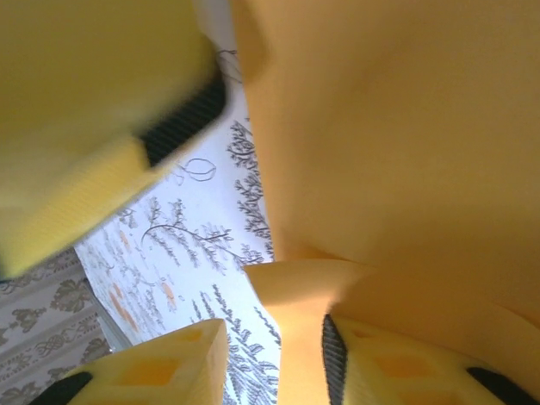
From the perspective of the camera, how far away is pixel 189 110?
65mm

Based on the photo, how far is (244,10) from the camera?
75 millimetres

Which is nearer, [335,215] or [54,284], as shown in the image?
[335,215]

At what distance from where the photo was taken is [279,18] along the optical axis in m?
0.069

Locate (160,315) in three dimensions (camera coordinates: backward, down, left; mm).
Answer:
(-249, 84, 81)

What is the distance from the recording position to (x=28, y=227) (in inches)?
2.65

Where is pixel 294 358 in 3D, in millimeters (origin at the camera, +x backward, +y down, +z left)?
(-115, 53, -9)

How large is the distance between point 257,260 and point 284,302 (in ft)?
0.068

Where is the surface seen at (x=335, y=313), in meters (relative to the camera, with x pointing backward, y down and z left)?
(-0.089, 0.029, -0.017)

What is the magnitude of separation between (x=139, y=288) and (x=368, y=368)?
236 millimetres

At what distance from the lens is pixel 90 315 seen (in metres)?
0.621

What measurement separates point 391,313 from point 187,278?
120 millimetres

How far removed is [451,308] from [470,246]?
0.015 meters

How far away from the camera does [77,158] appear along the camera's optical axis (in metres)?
0.061

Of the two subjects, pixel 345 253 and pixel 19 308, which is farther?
pixel 19 308

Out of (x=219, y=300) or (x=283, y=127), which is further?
(x=219, y=300)

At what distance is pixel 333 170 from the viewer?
7.4 cm

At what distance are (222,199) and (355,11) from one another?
0.237ft

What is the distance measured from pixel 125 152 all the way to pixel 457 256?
65mm

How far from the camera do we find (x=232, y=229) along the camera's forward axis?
0.117 meters

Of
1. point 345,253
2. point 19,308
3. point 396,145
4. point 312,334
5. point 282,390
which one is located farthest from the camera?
point 19,308

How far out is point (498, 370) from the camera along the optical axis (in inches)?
2.45

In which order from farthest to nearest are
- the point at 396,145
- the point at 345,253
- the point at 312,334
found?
1. the point at 312,334
2. the point at 345,253
3. the point at 396,145
